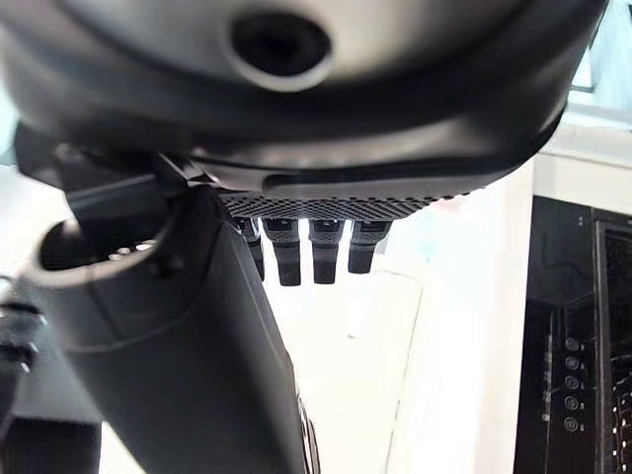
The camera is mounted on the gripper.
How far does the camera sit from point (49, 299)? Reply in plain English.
By my estimate, point (49, 299) is 5.4cm from the camera.

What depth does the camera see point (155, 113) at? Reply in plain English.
The estimated depth of point (155, 113) from the camera is 5.4cm.

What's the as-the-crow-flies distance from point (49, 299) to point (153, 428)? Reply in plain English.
Straight-line distance, point (49, 299) to point (153, 428): 3.5cm.

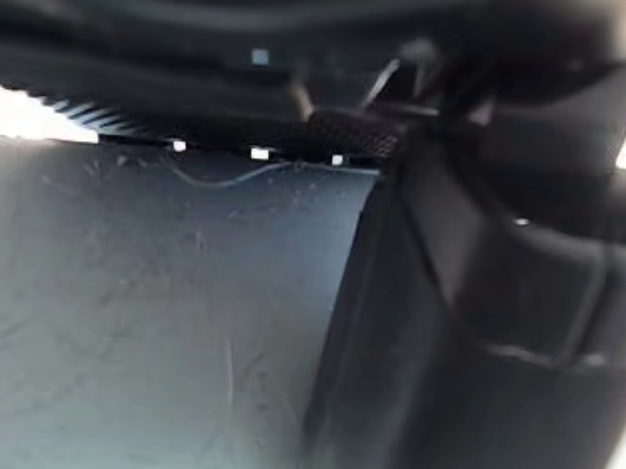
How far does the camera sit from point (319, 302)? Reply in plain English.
By my estimate, point (319, 302) is 8.1cm from the camera.

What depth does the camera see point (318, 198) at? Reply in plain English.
The estimated depth of point (318, 198) from the camera is 8.7cm.

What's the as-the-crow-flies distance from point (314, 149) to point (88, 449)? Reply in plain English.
Straight-line distance, point (314, 149) to point (88, 449): 5.7cm.

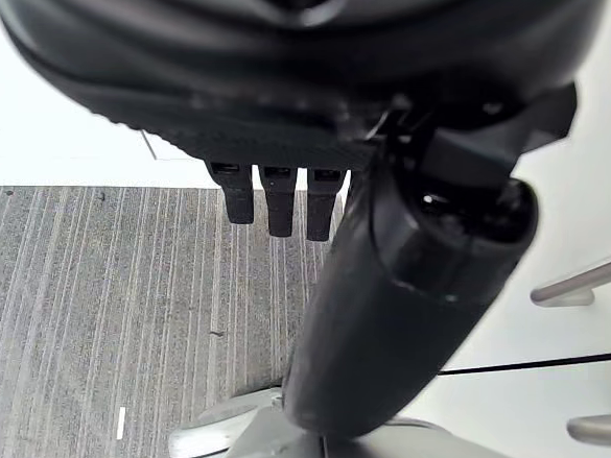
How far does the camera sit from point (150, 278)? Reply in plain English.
By my estimate, point (150, 278) is 67.9cm from the camera.

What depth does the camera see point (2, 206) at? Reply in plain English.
The estimated depth of point (2, 206) from the camera is 72.1cm.

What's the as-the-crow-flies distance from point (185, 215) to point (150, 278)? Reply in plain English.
Straight-line distance, point (185, 215) to point (150, 278): 16.0cm.

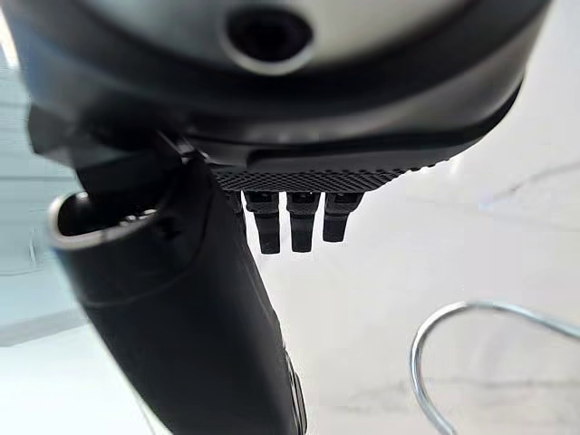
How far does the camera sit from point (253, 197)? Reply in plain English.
By my estimate, point (253, 197) is 13.9cm from the camera.

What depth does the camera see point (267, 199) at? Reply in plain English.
The estimated depth of point (267, 199) from the camera is 14.4cm.

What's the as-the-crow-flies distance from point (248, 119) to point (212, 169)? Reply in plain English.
Straight-line distance, point (248, 119) to point (212, 169): 2.4cm.

